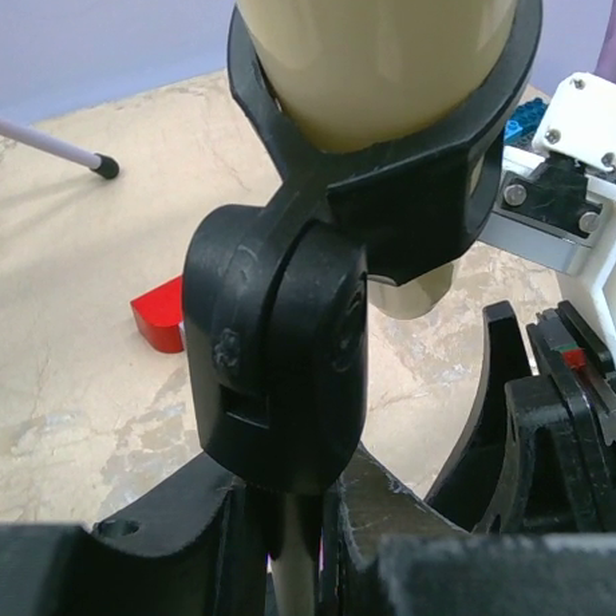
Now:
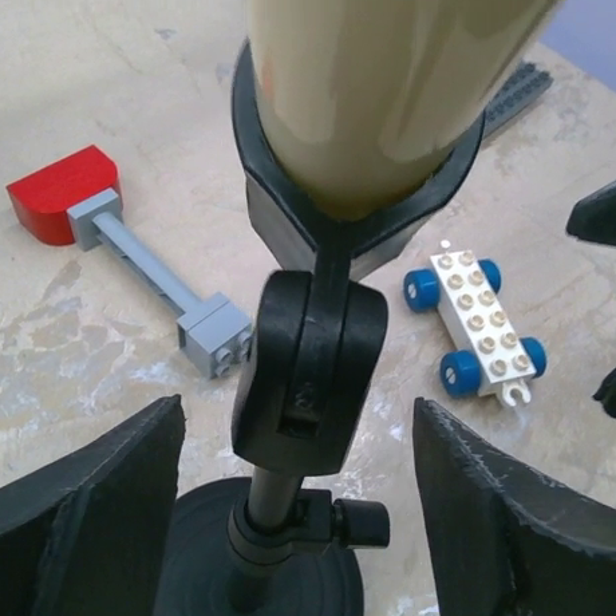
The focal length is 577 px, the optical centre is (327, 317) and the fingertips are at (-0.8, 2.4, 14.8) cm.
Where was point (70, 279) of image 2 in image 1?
[177, 385]
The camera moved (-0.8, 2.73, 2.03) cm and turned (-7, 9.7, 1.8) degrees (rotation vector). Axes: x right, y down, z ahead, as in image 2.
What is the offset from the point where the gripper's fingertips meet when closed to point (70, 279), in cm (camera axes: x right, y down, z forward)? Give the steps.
Match in image 1: (177, 385)
Lens distortion: small
With the camera's turn undone = (177, 385) rotated by (7, -9.7, -1.8) degrees = (70, 323)
Disparity in y = 323 - 279 = 44 px
Pixels from centre = 323 - 317 = 6 px
Depth = (focal length * move down - pixels from centre * move ahead) / disparity = (577 * 2.73 - 6 * 2.03) / 44 = (1575.21 - 12.18) / 44 = 1563.03 / 44 = 35.5 cm
Right of the camera = (x - centre x) * depth / focal length = (70 - 327) * 35.5 / 577 = -15.8 cm
Down from the camera = (y - centre y) * depth / focal length = (279 - 317) * 35.5 / 577 = -2.3 cm
From the fingertips = (right, down, depth) - fingertips = (-15.8, -2.3, 35.5) - (-0.8, 2.4, 14.8) = (-15.0, -4.7, 20.7) cm
Between the fingers? no
